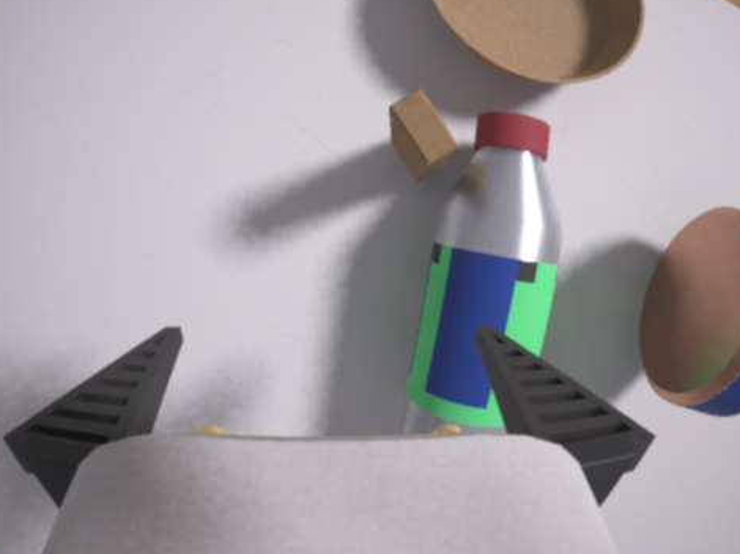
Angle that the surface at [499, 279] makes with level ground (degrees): 7°
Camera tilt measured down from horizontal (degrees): 82°
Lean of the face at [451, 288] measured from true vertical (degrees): 44°
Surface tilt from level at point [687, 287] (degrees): 90°
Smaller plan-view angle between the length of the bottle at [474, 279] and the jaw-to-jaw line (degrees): 82°
